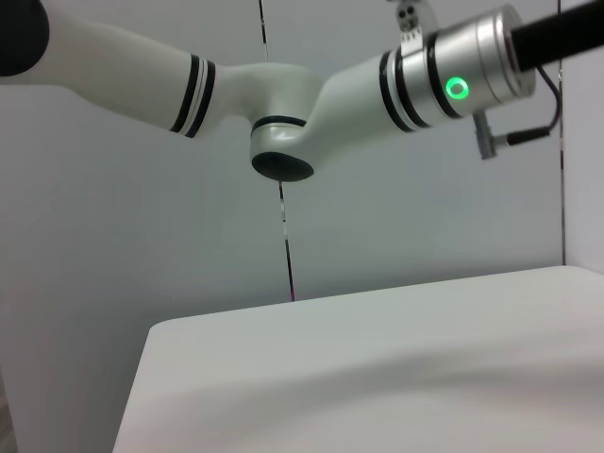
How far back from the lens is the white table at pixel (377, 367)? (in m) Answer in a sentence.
The white table at pixel (377, 367) appears at a camera distance of 0.55 meters.
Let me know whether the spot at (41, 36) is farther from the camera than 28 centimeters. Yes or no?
yes
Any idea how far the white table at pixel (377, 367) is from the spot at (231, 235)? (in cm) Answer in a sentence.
The straight-line distance between the white table at pixel (377, 367) and the spot at (231, 235) is 29 centimeters.
